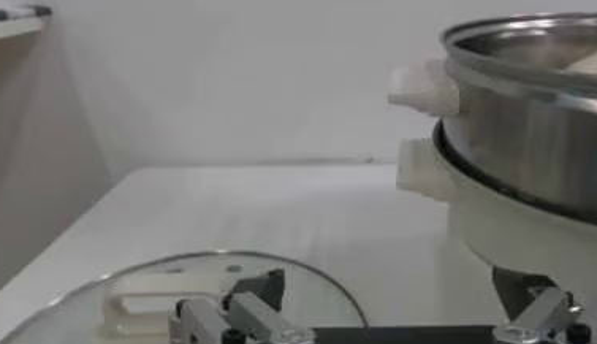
Input: camera to point (434, 192) longer than camera to point (143, 244)? (yes/no)
Output: no
Input: Depth to point (581, 126), please. I need it in millimetres.
Output: 233 mm
Input: depth from camera for point (452, 145)
I need it in millimetres.
Output: 340 mm
Input: Straight-line distance, point (452, 145) to point (311, 35)? I need it in millimetres.
Output: 391 mm
Input: Give the depth of point (311, 35) relative to the camera. I need it in millimetres.
Output: 686 mm
Input: At what distance from the camera does point (56, 270) appear? I need it in millimetres.
Output: 539 mm
Input: What distance is there between point (434, 192) and point (581, 126)? I need it in millimetres.
Output: 124 mm
Input: Checking: how far is point (56, 270) from point (143, 244)? I need it in millimetres.
Output: 82 mm
